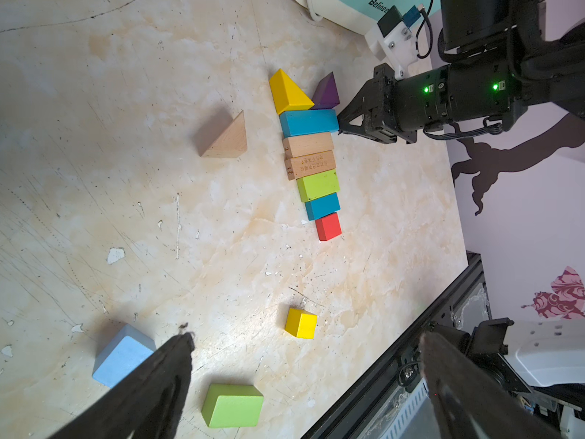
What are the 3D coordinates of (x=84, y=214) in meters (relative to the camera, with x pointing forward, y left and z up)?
(0.202, 0.166, 0.004)

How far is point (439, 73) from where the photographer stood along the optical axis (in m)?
0.243

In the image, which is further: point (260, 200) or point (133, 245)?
point (260, 200)

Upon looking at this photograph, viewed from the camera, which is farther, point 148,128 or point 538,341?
point 538,341

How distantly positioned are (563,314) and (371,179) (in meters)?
0.575

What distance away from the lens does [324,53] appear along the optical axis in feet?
1.191

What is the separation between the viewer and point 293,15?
33.1 centimetres

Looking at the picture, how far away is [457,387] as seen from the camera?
0.242ft

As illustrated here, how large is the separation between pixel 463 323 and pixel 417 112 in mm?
514

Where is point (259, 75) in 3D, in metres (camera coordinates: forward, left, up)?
(0.297, 0.040, 0.166)

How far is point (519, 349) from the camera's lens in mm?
315

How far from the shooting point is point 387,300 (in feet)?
1.366

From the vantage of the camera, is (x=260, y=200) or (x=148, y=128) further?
(x=260, y=200)

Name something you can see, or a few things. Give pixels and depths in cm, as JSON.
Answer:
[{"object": "purple wooden wedge", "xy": [327, 91], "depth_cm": 32.2}, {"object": "yellow wooden cube", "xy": [301, 322], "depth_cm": 28.4}, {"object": "light blue wooden block", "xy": [121, 355], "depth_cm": 18.8}, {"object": "short teal wooden brick", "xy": [322, 205], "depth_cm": 32.6}, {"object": "red wooden cube", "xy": [328, 226], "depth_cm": 32.9}, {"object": "plain bare-wood brick", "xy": [308, 144], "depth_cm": 31.7}]

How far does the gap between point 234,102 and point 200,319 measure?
21.9 centimetres

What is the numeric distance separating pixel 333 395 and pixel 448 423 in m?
0.304

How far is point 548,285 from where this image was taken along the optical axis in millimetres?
553

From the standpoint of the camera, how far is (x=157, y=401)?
85 mm
